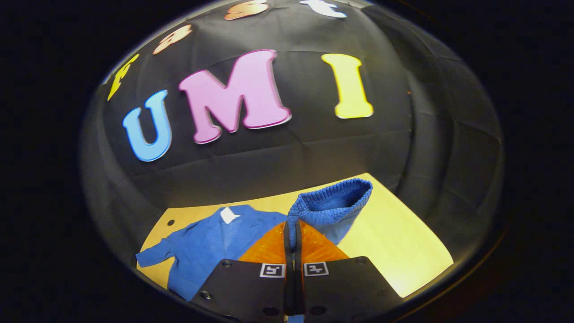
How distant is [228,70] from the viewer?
343 millimetres

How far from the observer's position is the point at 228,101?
1.288ft

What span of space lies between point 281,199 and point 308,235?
45.4cm

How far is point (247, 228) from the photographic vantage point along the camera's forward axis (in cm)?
40.1

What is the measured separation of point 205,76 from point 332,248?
57.7cm

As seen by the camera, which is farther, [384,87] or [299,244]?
[384,87]

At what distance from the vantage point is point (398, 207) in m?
0.355

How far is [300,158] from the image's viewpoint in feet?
1.724

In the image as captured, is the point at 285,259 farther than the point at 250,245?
No

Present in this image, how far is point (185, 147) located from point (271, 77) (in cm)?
41.9

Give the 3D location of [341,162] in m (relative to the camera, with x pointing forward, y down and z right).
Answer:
(0.558, -0.012, 0.217)

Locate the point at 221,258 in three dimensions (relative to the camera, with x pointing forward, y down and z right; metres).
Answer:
(0.275, 0.286, -0.181)

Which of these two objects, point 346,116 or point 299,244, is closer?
point 299,244

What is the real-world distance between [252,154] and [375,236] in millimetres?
491

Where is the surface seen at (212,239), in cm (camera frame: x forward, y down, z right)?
(35.1, 26.9, -24.1)

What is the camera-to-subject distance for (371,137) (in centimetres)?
51.5

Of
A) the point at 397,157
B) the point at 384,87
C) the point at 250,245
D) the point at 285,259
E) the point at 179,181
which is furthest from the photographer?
the point at 397,157

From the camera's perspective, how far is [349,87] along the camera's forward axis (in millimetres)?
412

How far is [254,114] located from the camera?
42.4 cm

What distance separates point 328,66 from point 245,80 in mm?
287

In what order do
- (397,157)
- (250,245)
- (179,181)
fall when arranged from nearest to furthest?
1. (250,245)
2. (179,181)
3. (397,157)

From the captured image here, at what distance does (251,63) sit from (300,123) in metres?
0.291

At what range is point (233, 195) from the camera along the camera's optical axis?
1.877 ft
